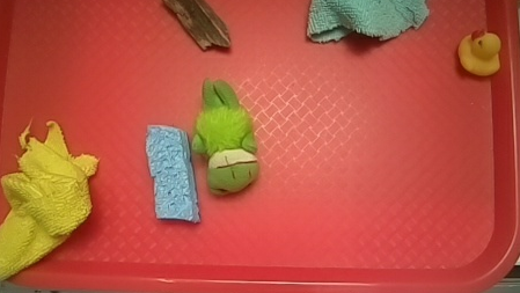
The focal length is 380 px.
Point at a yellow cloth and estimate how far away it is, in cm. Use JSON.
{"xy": [41, 197], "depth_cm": 24.9}
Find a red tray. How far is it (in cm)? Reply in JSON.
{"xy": [382, 199], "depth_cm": 28.7}
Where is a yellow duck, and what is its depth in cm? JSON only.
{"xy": [481, 52], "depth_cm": 27.8}
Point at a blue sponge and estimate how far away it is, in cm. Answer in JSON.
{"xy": [173, 173], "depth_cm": 26.9}
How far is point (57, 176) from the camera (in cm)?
26.1
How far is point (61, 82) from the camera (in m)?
0.29
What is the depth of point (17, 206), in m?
0.26
